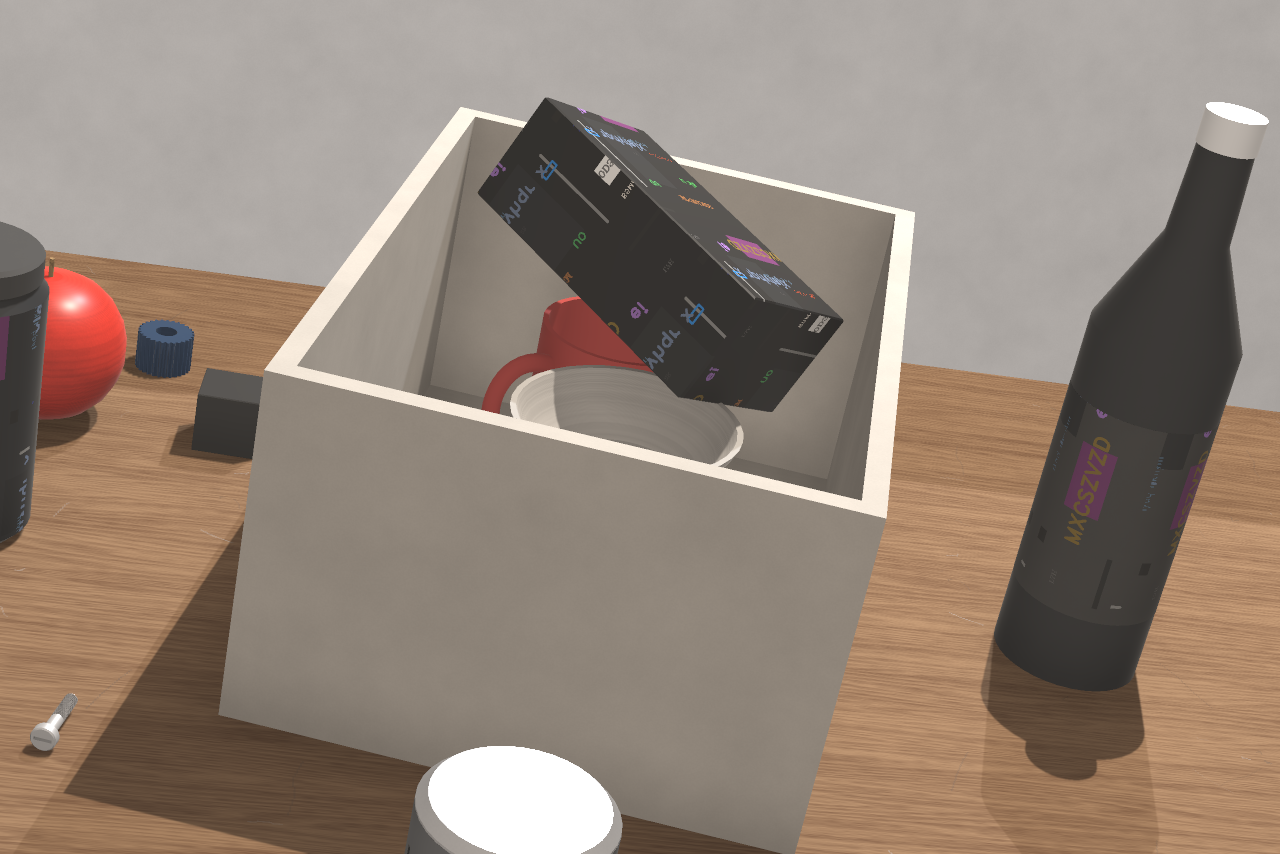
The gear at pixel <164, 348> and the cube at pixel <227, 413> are 0.094 m apart.
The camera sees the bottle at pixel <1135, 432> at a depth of 1.100 m.
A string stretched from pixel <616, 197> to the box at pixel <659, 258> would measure 0.041 m.
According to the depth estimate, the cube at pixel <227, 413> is 1.200 m from the camera.
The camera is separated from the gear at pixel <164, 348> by 1.271 m.
